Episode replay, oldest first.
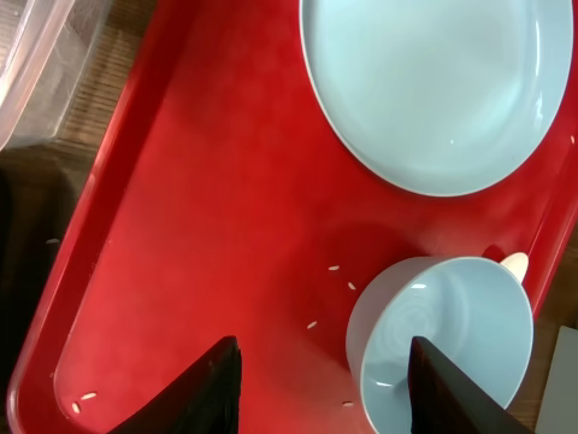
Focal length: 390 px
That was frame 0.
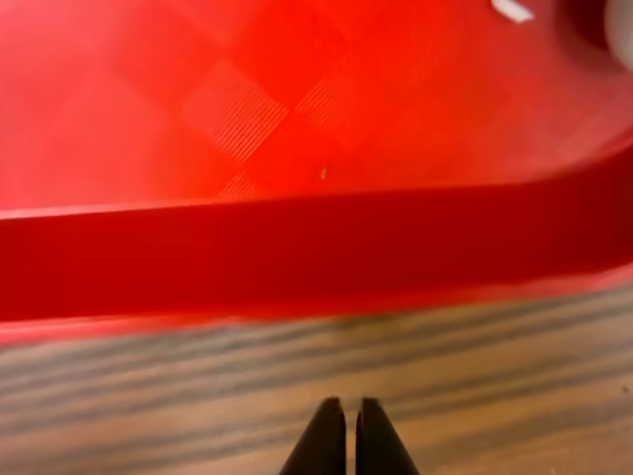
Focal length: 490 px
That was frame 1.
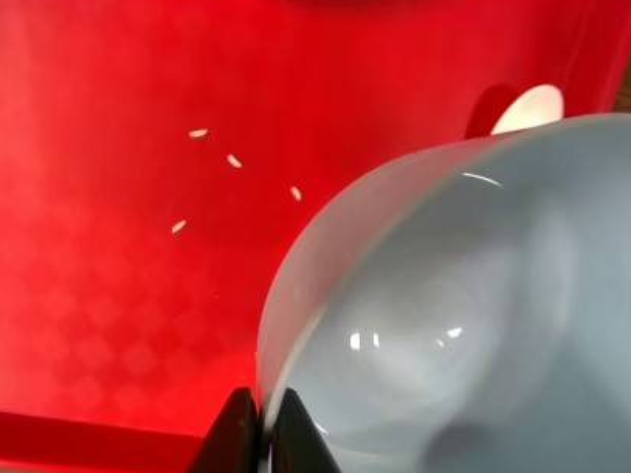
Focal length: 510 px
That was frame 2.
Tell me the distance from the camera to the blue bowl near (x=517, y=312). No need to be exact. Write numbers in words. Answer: Six inches
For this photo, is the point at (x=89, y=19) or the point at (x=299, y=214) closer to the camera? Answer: The point at (x=89, y=19)
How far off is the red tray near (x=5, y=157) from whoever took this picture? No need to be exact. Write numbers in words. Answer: Seven inches
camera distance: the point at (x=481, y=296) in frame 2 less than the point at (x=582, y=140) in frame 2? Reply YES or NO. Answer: NO
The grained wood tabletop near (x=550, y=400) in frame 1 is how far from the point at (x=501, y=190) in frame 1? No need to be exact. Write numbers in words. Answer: Three inches
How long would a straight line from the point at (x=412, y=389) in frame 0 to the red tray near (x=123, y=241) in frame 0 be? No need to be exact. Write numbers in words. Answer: Six inches
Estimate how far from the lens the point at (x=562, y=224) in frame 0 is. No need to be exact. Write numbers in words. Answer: Eleven inches
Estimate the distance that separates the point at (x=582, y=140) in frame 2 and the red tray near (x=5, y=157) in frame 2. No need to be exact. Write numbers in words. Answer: Seven inches
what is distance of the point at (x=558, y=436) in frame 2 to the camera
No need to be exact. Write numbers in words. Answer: Six inches
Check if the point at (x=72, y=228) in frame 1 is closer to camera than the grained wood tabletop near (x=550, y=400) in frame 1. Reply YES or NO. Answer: YES
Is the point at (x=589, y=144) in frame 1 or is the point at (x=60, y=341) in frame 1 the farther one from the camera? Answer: The point at (x=60, y=341) in frame 1
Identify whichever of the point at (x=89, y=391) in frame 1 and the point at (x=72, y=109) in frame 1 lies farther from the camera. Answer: The point at (x=89, y=391) in frame 1
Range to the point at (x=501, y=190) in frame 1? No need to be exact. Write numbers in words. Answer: Three inches
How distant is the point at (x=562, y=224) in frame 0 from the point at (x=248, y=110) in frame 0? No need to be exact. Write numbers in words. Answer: Nine inches
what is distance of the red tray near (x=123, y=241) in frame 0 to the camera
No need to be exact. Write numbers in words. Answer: Eight inches
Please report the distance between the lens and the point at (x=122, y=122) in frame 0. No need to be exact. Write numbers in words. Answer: Seven inches
